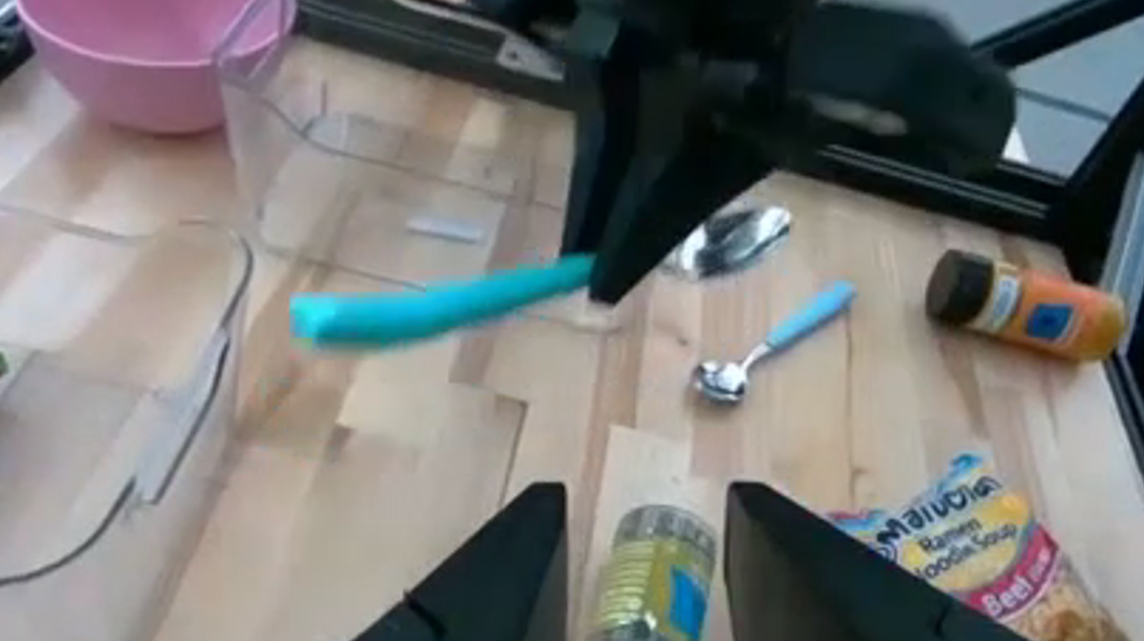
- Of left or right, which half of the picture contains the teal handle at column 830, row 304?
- Right
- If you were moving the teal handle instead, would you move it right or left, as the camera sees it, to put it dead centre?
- Left
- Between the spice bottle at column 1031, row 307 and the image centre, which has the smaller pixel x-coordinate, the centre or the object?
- The centre
